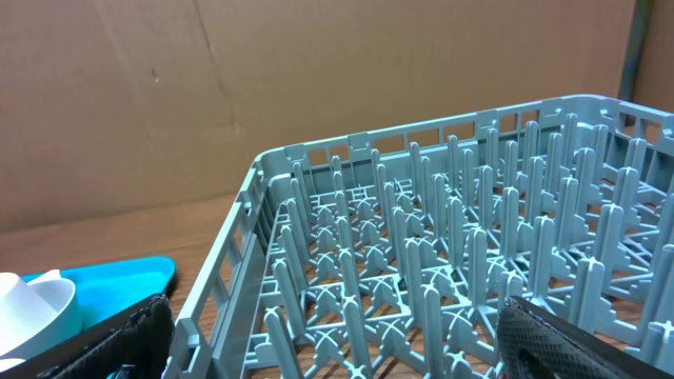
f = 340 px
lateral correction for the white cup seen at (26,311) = left
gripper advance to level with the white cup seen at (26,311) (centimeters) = 18
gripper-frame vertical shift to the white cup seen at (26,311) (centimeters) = down by 18
